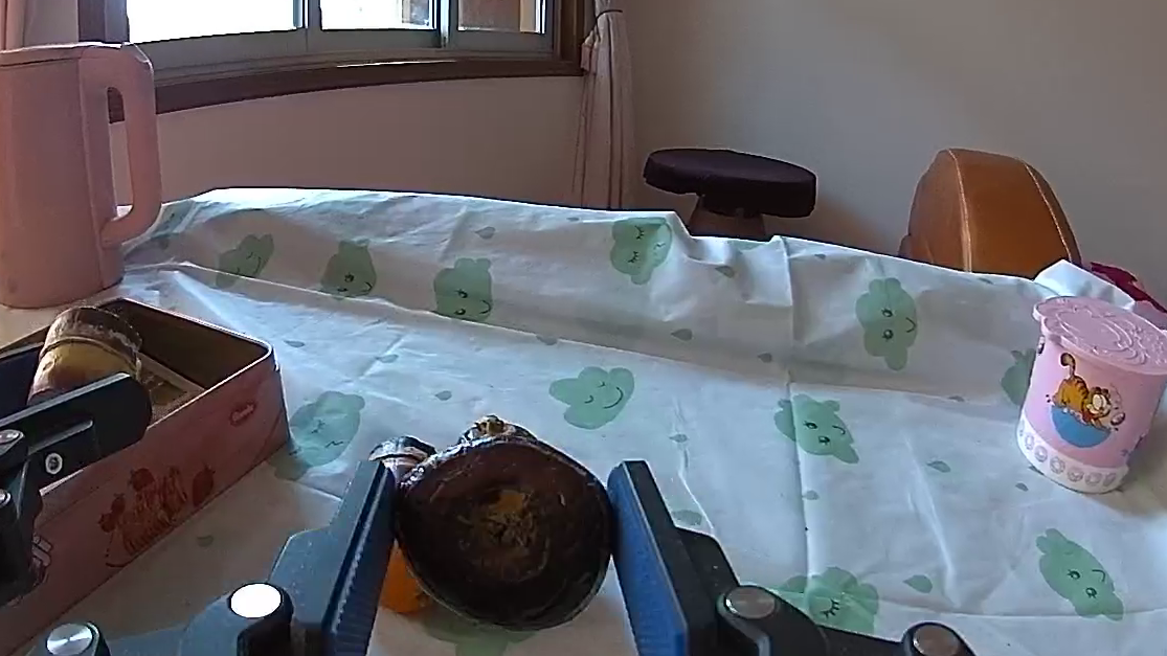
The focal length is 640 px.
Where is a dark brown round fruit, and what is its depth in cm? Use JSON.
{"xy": [506, 549], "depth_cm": 10.8}
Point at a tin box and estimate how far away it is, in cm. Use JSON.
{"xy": [197, 429], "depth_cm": 24.6}
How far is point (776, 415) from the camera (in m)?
0.324
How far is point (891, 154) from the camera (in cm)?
201.2
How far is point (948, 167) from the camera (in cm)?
120.2
